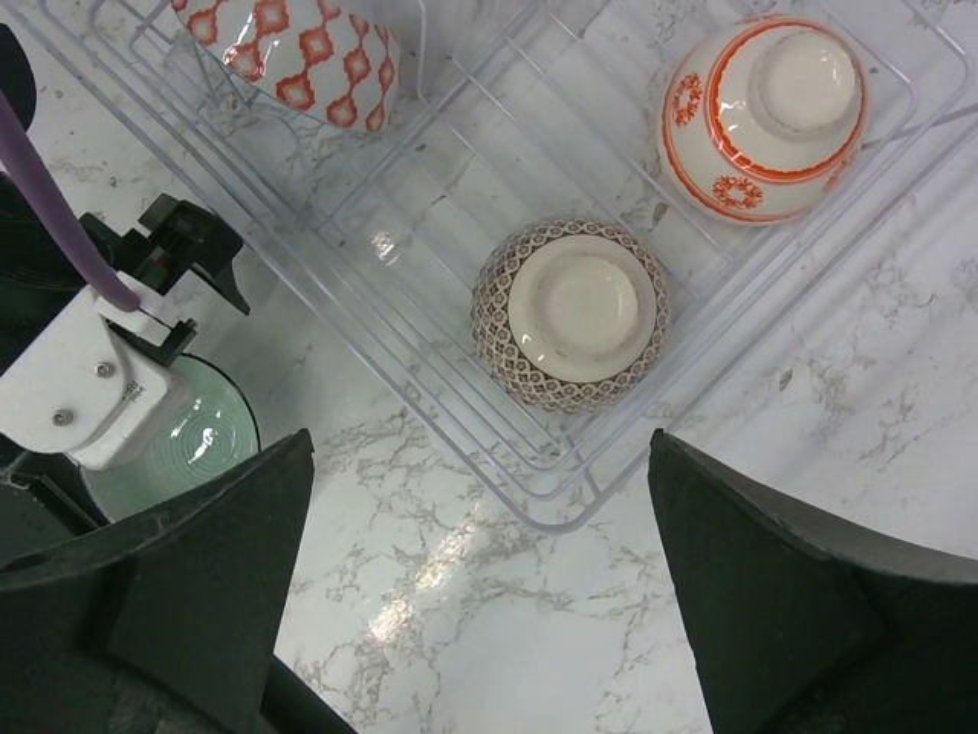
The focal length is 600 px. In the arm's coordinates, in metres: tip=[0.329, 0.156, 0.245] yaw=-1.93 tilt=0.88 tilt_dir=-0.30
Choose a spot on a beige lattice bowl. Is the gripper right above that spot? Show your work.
Beige lattice bowl: pixel (572, 314)
Going straight down, the gripper lands at: (509, 404)
Gap right in the image ≈ 0.034 m
Gap up in the image ≈ 0.047 m
Image right, in the arm's axes = (cos(yaw), sin(yaw)) = (cos(-1.93), sin(-1.93)) = (-0.352, -0.936)
Image up, in the arm's axes = (-sin(yaw), cos(yaw)) = (0.936, -0.352)
Move = gap right · image right + gap up · image up = 0.034 · (-0.352, -0.936) + 0.047 · (0.936, -0.352) = (0.032, -0.048) m
New position = tip + move = (0.329, 0.156) + (0.032, -0.048) = (0.361, 0.108) m
Length of the move = √(0.032² + (-0.048)²) = 0.058 m
Lined up (within 0.02 m)? 0.058 ≥ 0.02, so no
